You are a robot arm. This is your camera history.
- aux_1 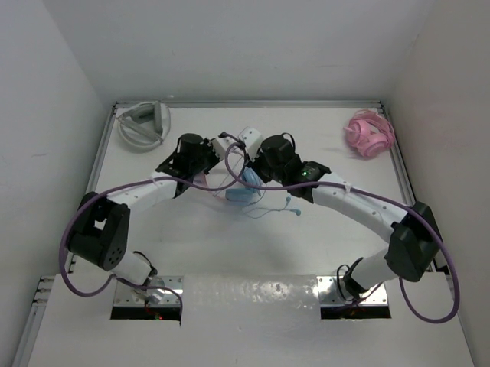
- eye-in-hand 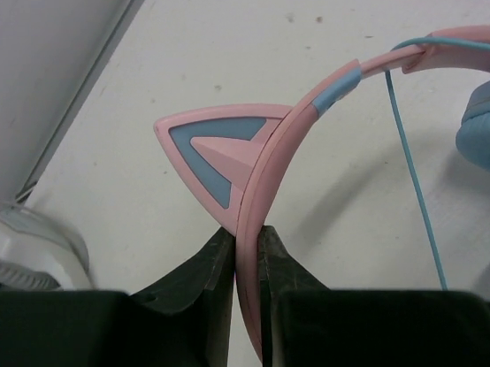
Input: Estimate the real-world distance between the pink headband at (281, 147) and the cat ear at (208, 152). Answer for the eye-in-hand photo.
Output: 2.8 cm
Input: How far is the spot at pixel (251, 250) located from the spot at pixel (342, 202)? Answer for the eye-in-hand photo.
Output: 14.8 cm
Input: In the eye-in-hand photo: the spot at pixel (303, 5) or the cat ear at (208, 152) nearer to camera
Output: the cat ear at (208, 152)
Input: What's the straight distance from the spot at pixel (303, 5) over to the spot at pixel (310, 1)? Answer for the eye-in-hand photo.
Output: 0.6 cm
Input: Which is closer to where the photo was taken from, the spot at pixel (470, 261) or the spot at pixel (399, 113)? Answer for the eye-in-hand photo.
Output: the spot at pixel (470, 261)
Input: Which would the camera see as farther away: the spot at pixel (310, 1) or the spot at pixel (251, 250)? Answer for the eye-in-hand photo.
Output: the spot at pixel (310, 1)
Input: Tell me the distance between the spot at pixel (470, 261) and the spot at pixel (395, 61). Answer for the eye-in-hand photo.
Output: 14.6 cm
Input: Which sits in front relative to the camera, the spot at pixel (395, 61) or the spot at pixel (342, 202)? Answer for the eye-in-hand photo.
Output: the spot at pixel (395, 61)
